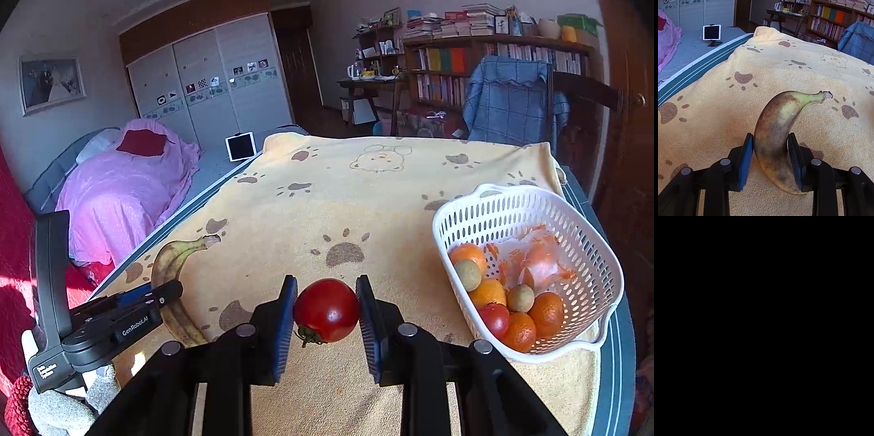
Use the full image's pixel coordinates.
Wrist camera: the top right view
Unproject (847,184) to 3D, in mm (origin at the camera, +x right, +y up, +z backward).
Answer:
(48, -47, -60)

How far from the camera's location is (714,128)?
18.4 centimetres

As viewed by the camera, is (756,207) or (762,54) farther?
(762,54)

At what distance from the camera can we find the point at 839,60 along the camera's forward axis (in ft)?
1.285

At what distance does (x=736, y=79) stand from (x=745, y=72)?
0.114ft

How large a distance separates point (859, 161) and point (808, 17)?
2.257 metres

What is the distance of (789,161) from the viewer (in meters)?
0.108

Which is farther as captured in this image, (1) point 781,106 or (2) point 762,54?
(2) point 762,54

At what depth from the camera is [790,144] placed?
0.105 metres

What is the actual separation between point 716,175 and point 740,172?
0.015 meters

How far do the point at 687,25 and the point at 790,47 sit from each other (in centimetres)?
357.0

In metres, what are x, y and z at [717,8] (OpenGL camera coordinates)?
(-1.280, 2.522, -2.582)

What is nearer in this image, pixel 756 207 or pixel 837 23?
pixel 756 207

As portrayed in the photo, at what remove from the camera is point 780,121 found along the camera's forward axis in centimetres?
11.1

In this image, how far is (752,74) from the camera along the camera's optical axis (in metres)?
0.287

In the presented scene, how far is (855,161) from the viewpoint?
0.161 meters

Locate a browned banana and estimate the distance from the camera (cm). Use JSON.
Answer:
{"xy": [776, 132], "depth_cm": 10.9}

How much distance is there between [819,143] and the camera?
18.3 cm
